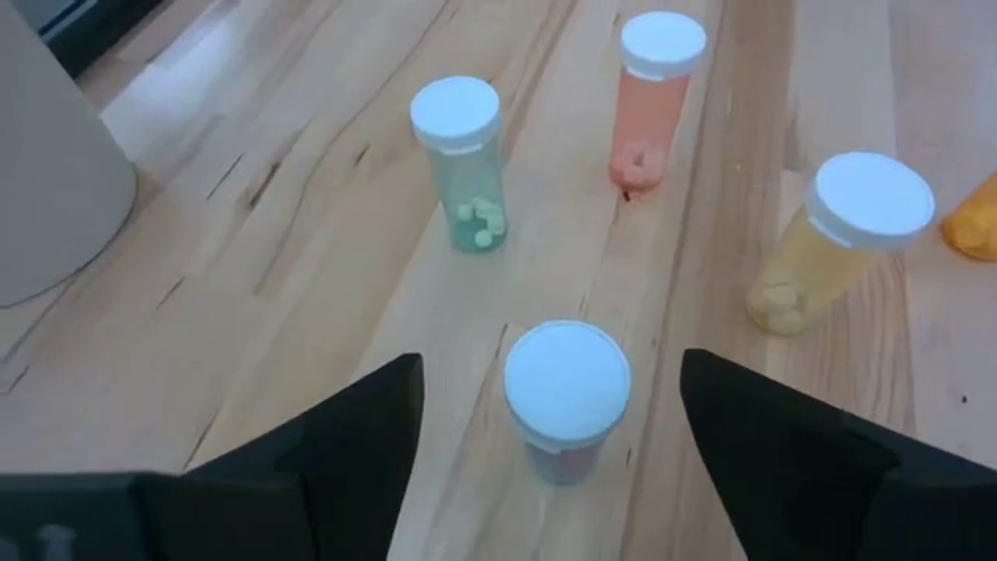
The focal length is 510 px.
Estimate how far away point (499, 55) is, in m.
0.257
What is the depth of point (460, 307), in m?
0.184
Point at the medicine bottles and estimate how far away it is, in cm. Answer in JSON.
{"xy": [567, 388], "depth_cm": 10.2}
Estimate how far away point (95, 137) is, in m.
0.205
